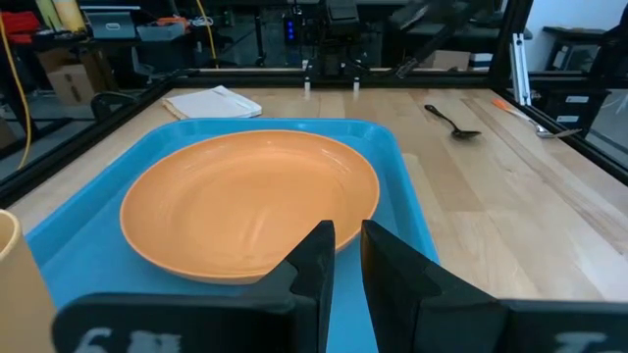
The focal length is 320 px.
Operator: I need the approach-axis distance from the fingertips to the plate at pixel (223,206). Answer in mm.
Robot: 219 mm.
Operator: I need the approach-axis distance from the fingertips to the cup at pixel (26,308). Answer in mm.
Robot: 29 mm.
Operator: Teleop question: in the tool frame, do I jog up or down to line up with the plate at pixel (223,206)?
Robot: Down.
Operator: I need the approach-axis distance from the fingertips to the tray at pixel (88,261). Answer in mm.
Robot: 143 mm.
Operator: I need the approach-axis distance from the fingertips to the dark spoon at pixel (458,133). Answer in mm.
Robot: 395 mm.
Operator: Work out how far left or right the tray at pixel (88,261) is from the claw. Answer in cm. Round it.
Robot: 22 cm to the left.
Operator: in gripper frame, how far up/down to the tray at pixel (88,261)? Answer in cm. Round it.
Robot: 11 cm down.
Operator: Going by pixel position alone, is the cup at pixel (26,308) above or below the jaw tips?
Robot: Below.
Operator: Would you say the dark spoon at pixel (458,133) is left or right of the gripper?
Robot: Right.
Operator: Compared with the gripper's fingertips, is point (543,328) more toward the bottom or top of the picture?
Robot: Bottom.
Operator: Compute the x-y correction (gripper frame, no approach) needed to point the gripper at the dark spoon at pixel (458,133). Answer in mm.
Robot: 210 mm to the right, then 46 mm down.
